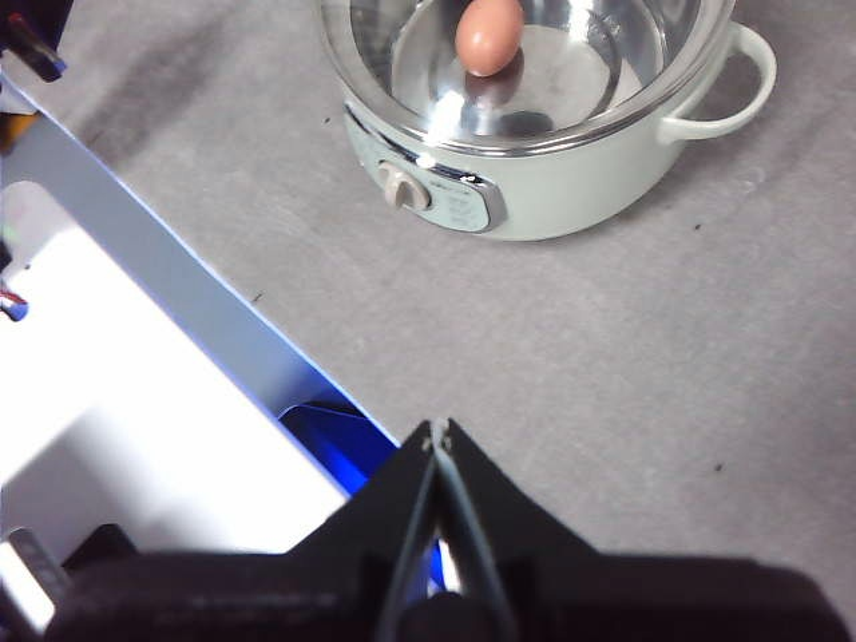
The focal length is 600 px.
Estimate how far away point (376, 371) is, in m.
0.44
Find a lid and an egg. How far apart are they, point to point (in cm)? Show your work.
Lid: pixel (595, 63), depth ≈ 44.0 cm
Egg: pixel (488, 34), depth ≈ 40.7 cm
Difference across the image ≈ 8.0 cm
Depth difference = 44.0 - 40.7 = 3.3 cm
Total distance = √(difference across the image² + depth difference²) = √(8.0² + 3.3²) = 8.7 cm
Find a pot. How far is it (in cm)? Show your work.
Pixel: (530, 153)
Opposite edges: (347, 120), (749, 120)
Apparent size = 749 - 347 = 402 px
Actual size ≈ 22.8 cm
Distance = focal length · actual size / apparent size = 600 · 22.8 / 402 = 34.0 cm
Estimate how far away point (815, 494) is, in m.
0.38
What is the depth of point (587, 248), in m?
0.44
